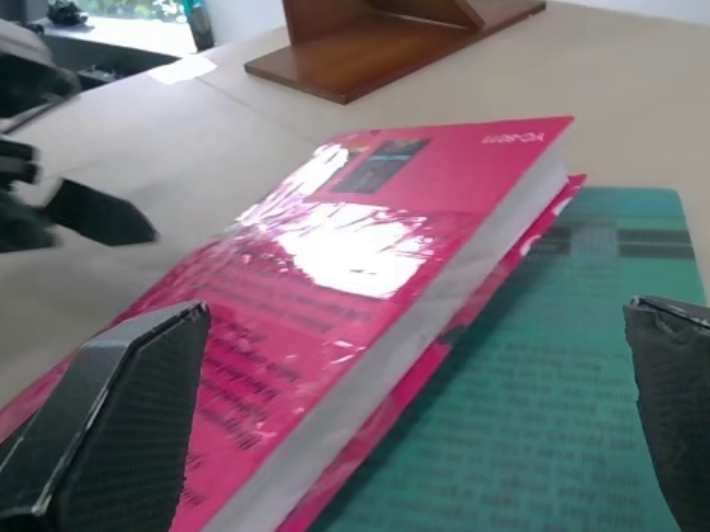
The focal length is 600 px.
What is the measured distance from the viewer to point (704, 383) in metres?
0.07

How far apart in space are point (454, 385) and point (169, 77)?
539mm

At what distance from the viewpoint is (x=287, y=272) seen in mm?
230

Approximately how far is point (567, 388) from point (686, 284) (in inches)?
2.82

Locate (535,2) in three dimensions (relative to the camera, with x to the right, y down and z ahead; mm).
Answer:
(185, -270, 598)

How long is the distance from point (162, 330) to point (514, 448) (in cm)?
13.3

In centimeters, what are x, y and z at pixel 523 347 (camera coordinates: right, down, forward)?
(6.1, 2.9, 21.4)

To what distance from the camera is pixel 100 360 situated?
7.3 cm

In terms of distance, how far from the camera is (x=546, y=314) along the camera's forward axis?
225mm

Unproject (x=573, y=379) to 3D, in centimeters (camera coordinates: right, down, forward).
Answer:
(7.4, 3.8, 19.9)

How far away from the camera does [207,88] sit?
58.0 centimetres

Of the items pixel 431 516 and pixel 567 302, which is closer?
pixel 431 516

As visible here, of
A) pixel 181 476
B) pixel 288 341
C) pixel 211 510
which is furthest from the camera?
pixel 288 341

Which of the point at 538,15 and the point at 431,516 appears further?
the point at 538,15

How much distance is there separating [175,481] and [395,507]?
107mm

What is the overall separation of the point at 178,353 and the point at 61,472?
0.099ft

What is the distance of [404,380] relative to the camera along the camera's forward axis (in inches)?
7.39

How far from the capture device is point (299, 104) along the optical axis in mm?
503

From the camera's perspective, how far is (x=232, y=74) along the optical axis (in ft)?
1.97

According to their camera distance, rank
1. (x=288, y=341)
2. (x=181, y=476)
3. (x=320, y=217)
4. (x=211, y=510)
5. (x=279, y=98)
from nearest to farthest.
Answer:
(x=181, y=476), (x=211, y=510), (x=288, y=341), (x=320, y=217), (x=279, y=98)

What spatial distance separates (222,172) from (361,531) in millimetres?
305

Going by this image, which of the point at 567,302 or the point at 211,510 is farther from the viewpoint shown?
the point at 567,302

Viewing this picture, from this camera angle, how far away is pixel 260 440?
162 millimetres
